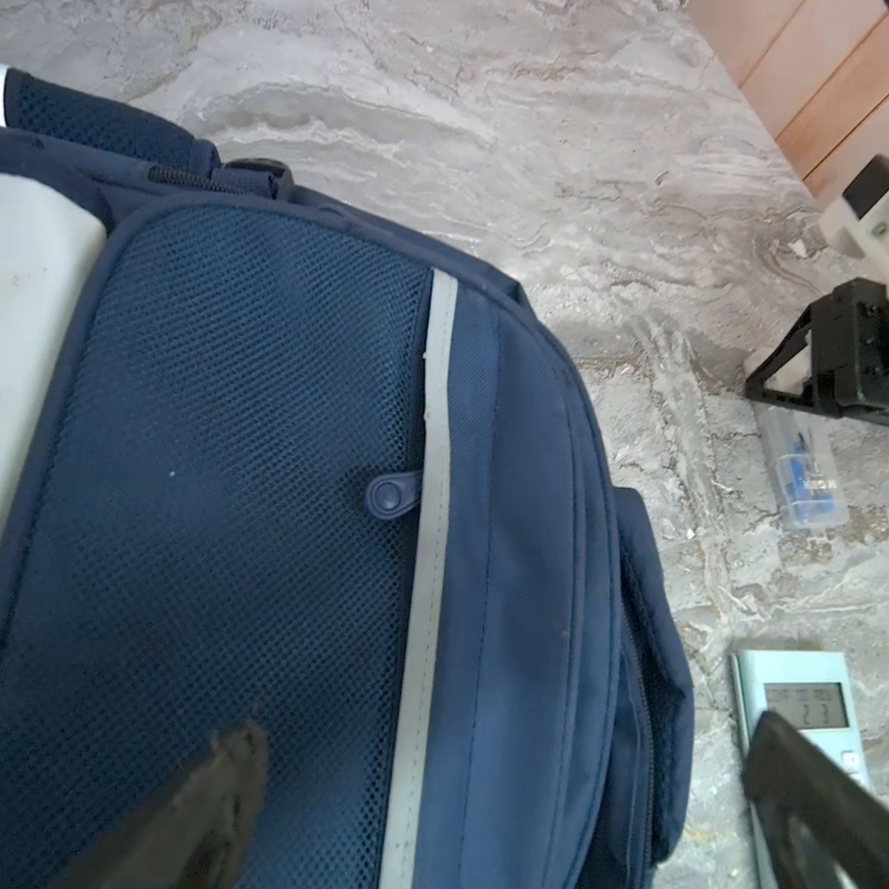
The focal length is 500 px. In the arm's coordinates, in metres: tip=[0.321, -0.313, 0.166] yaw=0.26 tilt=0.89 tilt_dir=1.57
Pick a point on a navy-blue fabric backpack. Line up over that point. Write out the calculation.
Navy-blue fabric backpack: pixel (208, 479)
Where the gripper would land: (434, 718)
Gap right in the picture ≈ -0.070 m
Gap up in the picture ≈ 0.061 m
Picture right, in the arm's axes = (cos(yaw), sin(yaw)) = (cos(0.26), sin(0.26)) = (0.966, 0.257)
Picture up, in the arm's axes = (-sin(yaw), cos(yaw)) = (-0.257, 0.966)
Move = gap right * picture right + gap up * picture up = -0.070 * (0.966, 0.257) + 0.061 * (-0.257, 0.966) = (-0.083, 0.041) m
Target = tip + move = (0.321, -0.313) + (-0.083, 0.041) = (0.238, -0.272) m
Length of the move = sqrt((-0.083)^2 + 0.041^2) = 0.093 m
Already lined up (within 0.02 m)? 0.093 >= 0.02, so no
